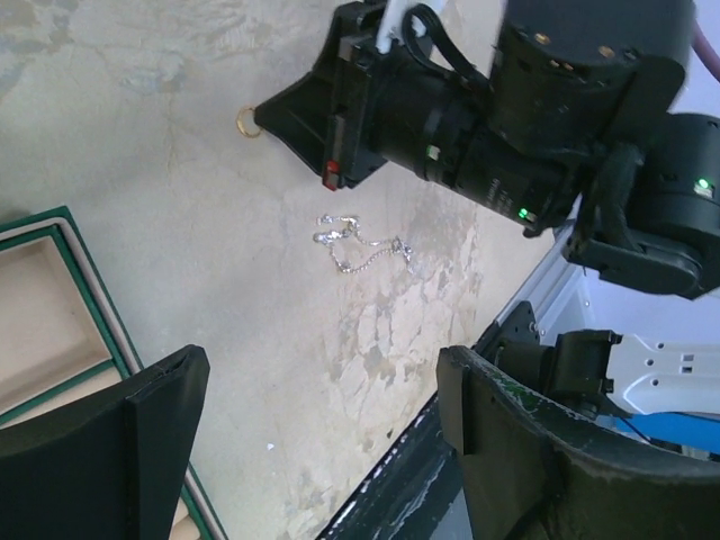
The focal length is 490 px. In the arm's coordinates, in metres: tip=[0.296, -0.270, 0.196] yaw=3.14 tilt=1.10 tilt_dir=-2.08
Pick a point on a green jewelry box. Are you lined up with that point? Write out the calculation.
Green jewelry box: pixel (0, 287)
Spot straight below the gripper: (118, 331)
Gap right in the image ~ -0.063 m
Gap up in the image ~ 0.022 m
Image right, in the arm's axes = (cos(yaw), sin(yaw)) = (cos(3.14), sin(3.14)) = (-1.000, 0.002)
Image up, in the arm's axes = (-sin(yaw), cos(yaw)) = (-0.002, -1.000)
Move = gap right * image right + gap up * image up = -0.063 * (-1.000, 0.002) + 0.022 * (-0.002, -1.000) = (0.063, -0.022) m
New position = tip + move = (0.296, -0.270) + (0.063, -0.022) = (0.359, -0.292) m
Distance to move = sqrt(0.063**2 + (-0.022)**2) = 0.067 m
Lined up (within 0.02 m)? 0.067 >= 0.02, so no
